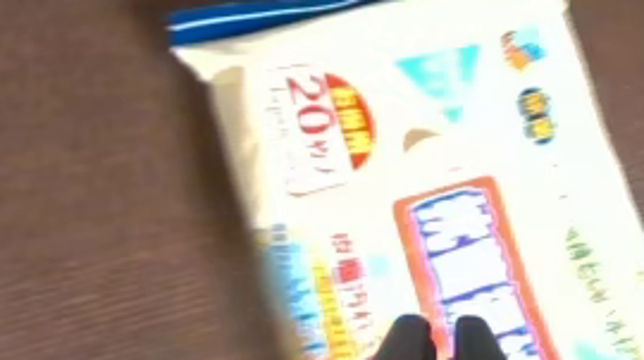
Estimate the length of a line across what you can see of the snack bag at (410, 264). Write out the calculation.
Physical size ≈ 12.4 cm
Endpoints: (275, 307), (628, 196)
Apparent size = √((628 - 275)² + (307 - 196)²) = 370 px
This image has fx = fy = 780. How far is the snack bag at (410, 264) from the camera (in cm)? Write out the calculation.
Depth = focal length · physical size / apparent size = 780 · 12.4 / 370 = 26.1 cm
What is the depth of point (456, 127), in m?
0.254
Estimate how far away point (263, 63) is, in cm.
24.4
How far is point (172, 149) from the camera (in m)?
0.254
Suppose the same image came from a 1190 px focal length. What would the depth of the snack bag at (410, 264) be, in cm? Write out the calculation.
Depth = focal length · physical size / apparent size = 1190 · 12.4 / 370 = 39.9 cm
